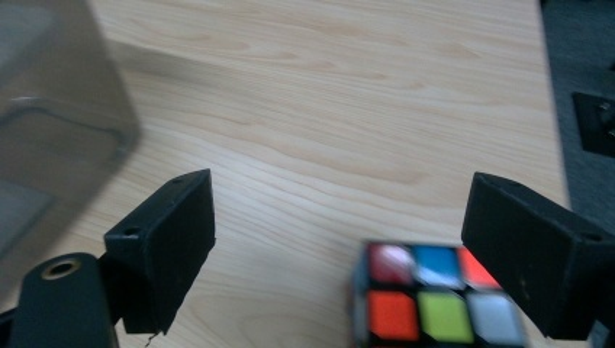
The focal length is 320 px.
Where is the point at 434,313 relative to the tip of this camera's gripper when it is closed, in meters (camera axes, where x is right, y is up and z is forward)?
(0.037, -0.044, 0.001)

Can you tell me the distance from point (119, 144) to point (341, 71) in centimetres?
19.0

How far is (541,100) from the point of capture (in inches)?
10.40

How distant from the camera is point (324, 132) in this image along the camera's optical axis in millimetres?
240

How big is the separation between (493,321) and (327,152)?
0.144 m

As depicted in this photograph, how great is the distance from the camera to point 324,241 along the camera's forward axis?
0.189 metres

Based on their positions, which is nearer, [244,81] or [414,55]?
[244,81]

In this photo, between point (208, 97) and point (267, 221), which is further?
point (208, 97)

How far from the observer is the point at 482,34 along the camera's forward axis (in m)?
0.323

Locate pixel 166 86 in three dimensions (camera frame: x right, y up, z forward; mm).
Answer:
(-121, 75, 269)

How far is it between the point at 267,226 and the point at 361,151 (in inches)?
3.47

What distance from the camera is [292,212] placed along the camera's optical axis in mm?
200

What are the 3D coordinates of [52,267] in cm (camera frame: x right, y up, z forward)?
(-5.0, -1.8, 6.1)

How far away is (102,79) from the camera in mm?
273

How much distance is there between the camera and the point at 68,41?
1.005ft

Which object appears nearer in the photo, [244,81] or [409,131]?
[409,131]

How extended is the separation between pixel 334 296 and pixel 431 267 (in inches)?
2.59

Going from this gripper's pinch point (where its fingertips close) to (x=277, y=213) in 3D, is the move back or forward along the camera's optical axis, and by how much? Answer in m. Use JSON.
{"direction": "forward", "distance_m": 0.087}

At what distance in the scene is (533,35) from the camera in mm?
323

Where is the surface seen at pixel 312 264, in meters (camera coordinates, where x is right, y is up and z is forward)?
(0.003, -0.052, 0.181)

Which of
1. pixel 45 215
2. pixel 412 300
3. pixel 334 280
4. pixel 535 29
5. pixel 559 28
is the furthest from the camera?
pixel 559 28

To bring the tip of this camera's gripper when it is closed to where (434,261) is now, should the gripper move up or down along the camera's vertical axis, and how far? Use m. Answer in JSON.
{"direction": "down", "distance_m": 0.028}

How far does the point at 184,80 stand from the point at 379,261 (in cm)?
23.2

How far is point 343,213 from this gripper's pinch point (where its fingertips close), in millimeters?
91

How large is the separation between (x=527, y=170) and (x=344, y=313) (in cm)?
16.6

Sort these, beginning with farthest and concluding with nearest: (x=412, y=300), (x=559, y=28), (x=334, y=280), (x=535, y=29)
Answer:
(x=559, y=28) → (x=535, y=29) → (x=334, y=280) → (x=412, y=300)

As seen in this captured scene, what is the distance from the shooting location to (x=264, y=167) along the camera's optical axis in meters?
0.220
